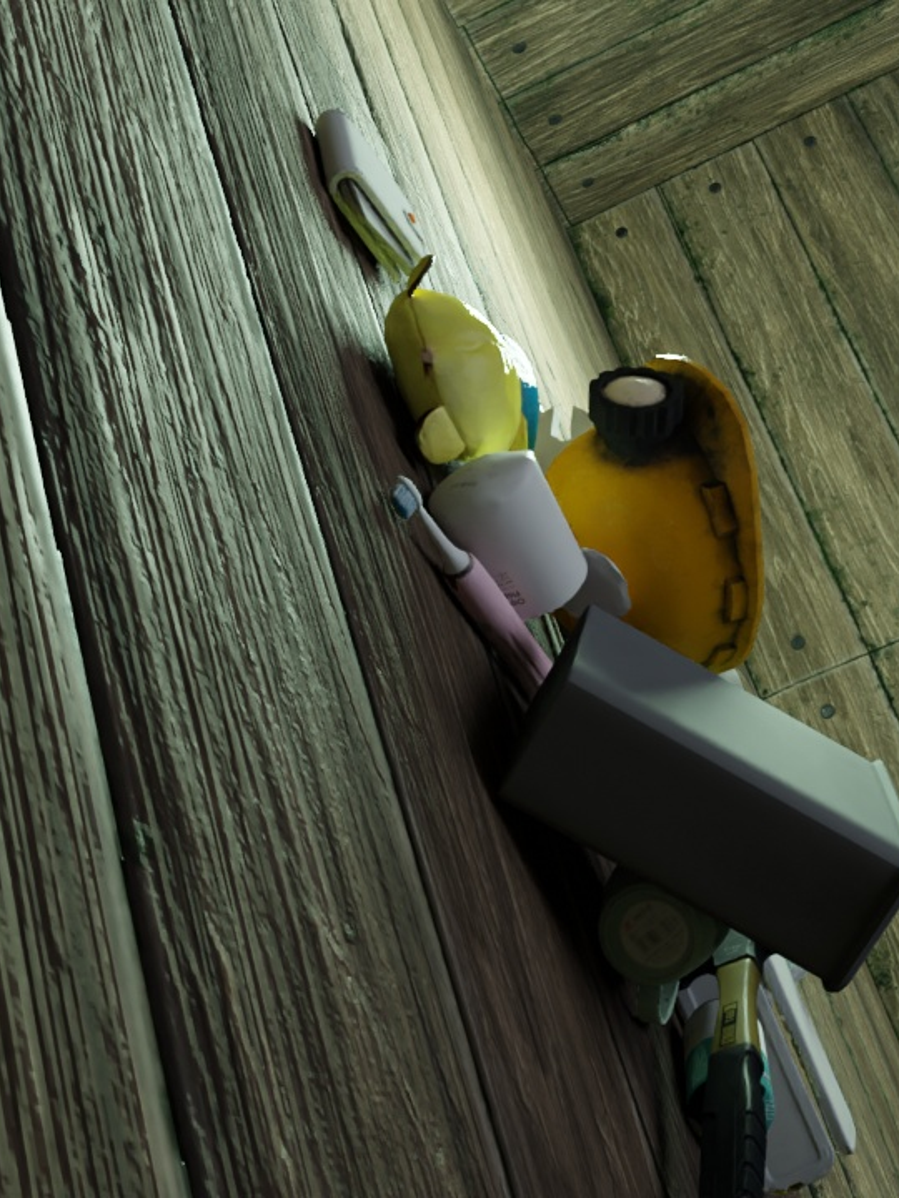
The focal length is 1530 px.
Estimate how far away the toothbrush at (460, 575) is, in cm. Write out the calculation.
Edges: (397, 478), (542, 684)
True span across the line of sight ≈ 15.8 cm
Span in the image = √((542 − 397)² + (684 − 478)²) = 252 px
Depth = focal length × true span / span in the image = 1530 × 15.8 / 252 = 95.9 cm
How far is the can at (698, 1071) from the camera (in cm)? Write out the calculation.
Edges: (701, 1002), (770, 1128)
True span across the line of sight ≈ 9.3 cm
Span in the image = √((770 − 701)² + (1128 − 1002)²) = 144 px
Depth = focal length × true span / span in the image = 1530 × 9.3 / 144 = 98.8 cm
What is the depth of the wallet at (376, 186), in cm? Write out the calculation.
Edges: (321, 113), (409, 277)
True span across the line of sight ≈ 14.1 cm
Span in the image = √((409 − 321)² + (277 − 113)²) = 186 px
Depth = focal length × true span / span in the image = 1530 × 14.1 / 186 = 116.0 cm
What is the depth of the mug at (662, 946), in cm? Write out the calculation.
Edges: (606, 883), (716, 951)
True span across the line of sight ≈ 8.1 cm
Span in the image = √((716 − 606)² + (951 − 883)²) = 129 px
Depth = focal length × true span / span in the image = 1530 × 8.1 / 129 = 96.1 cm
